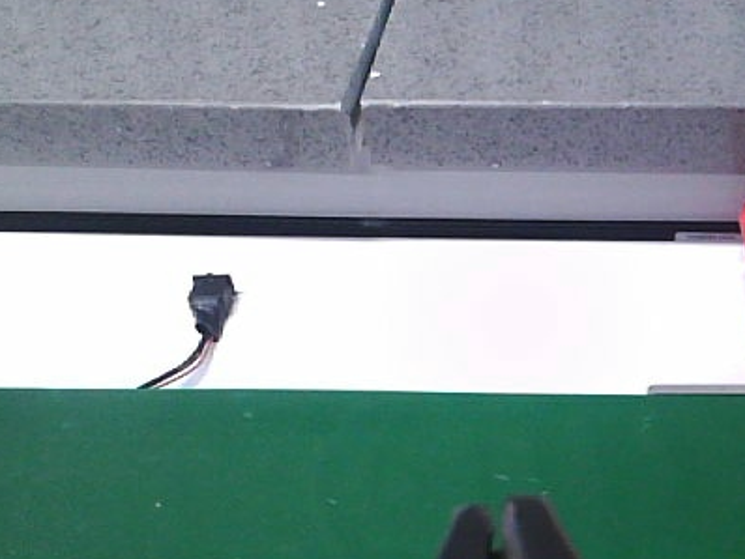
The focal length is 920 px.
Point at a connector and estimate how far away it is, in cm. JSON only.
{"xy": [212, 294], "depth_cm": 49.0}
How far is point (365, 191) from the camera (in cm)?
52.6
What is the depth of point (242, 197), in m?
0.54
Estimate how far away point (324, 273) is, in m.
0.52
